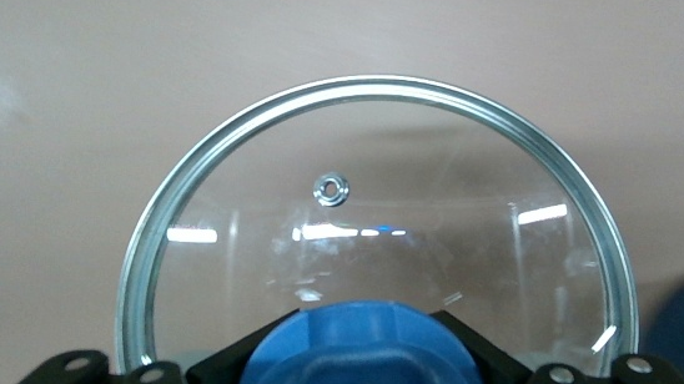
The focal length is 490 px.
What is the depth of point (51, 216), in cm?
35.2
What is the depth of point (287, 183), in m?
0.347
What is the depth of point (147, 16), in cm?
34.1
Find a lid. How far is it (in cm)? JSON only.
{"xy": [408, 191], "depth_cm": 34.6}
